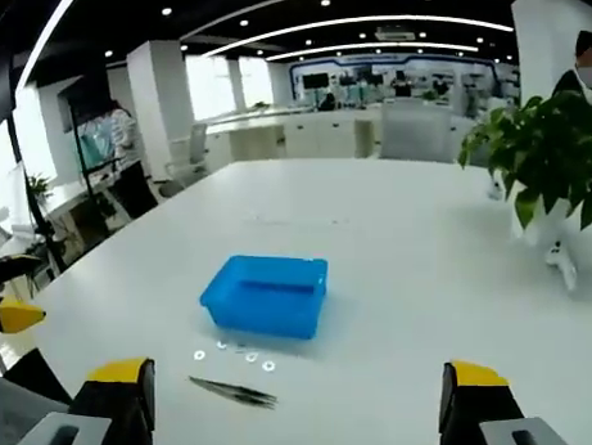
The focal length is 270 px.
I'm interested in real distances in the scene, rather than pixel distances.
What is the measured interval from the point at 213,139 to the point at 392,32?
155.51 inches

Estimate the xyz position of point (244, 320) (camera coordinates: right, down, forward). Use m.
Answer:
(-0.071, 0.135, 0.353)

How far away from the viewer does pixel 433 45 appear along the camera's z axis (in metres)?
4.163

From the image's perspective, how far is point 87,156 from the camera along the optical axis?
1.360 m

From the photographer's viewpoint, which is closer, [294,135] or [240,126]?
[294,135]

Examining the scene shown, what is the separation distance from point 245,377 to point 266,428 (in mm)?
77

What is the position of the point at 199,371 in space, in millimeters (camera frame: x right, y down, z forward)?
(-127, 193, 302)

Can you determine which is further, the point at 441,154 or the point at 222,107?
the point at 222,107

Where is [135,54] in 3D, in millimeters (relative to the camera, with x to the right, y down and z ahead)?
(-2275, -2414, 2827)

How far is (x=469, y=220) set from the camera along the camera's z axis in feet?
1.794

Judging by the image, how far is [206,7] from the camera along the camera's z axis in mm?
2624

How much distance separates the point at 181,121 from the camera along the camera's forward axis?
3.606 m

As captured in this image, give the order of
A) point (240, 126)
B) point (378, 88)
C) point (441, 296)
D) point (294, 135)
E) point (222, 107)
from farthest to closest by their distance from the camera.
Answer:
1. point (222, 107)
2. point (378, 88)
3. point (240, 126)
4. point (294, 135)
5. point (441, 296)

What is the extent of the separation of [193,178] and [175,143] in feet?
5.069

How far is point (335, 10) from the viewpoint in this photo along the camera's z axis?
3.440 metres

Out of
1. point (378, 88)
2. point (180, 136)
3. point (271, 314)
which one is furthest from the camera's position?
point (378, 88)

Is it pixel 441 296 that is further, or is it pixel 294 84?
pixel 294 84

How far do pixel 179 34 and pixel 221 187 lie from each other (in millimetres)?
3741

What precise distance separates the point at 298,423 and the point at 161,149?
159.72 inches

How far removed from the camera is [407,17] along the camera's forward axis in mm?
3276

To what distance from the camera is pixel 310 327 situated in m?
0.327

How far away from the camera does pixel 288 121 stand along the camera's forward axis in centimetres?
270.2

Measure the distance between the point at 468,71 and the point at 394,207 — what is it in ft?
18.179
